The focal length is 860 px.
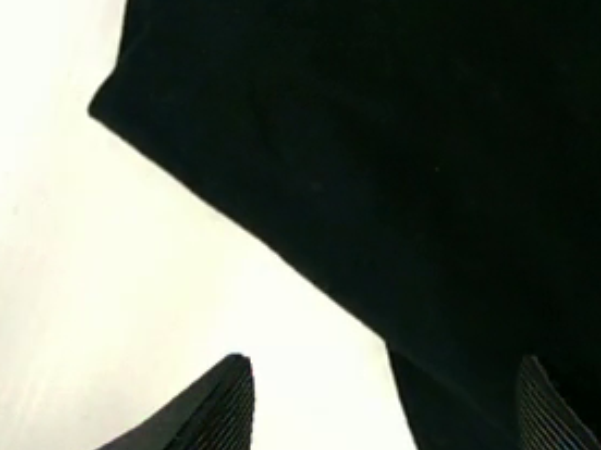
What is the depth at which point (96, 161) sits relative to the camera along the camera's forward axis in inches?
9.56

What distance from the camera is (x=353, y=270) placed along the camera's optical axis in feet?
0.665

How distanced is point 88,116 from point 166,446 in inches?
5.93

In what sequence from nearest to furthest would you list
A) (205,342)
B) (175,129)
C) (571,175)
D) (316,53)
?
1. (571,175)
2. (316,53)
3. (175,129)
4. (205,342)

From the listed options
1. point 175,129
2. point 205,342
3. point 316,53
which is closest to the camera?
point 316,53

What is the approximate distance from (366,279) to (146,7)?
0.086 metres

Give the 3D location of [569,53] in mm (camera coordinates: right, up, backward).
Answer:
(53, 34, -166)

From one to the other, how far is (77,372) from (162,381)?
3.4 centimetres

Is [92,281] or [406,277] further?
[92,281]

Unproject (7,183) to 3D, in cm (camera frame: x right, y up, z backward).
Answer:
(-8.5, 1.2, -26.3)

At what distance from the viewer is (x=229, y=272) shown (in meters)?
0.230

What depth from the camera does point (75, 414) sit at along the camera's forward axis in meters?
0.279

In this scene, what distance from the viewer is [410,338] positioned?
0.201 metres

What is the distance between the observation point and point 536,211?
0.579 ft

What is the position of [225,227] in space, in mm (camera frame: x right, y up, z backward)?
(-19, -1, -227)

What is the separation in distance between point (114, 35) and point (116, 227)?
5.2 cm

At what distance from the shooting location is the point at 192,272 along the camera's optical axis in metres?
0.237

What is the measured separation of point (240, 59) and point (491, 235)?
71 mm

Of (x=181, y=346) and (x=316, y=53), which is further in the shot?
(x=181, y=346)

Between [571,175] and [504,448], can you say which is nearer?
[571,175]

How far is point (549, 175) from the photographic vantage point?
0.173 m

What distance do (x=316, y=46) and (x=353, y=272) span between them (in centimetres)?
5.2

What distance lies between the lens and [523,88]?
17.1cm
